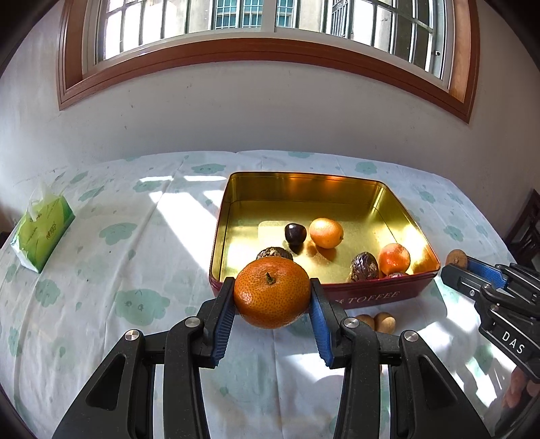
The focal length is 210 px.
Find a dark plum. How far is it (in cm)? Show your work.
Position in the image: (295, 233)
Endpoints: (295, 223), (295, 246)
Apparent size = 246 − 223 = 23 px
Physical size ≈ 2.6 cm
Depth = focal length × physical size ÷ apparent size = 210 × 2.6 ÷ 23 = 23.7 cm
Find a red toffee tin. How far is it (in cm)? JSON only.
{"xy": [371, 297], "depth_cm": 17.4}
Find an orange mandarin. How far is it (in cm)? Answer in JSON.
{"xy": [272, 292], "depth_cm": 9.4}
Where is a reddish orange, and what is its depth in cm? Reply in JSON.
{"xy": [394, 258], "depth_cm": 20.1}
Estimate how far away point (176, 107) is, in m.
0.467
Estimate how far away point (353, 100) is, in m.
0.472
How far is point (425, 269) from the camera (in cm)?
19.2
